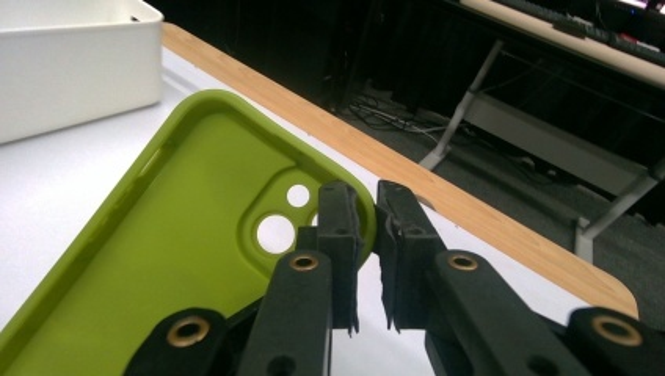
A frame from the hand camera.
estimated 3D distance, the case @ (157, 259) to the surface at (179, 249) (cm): 0.7
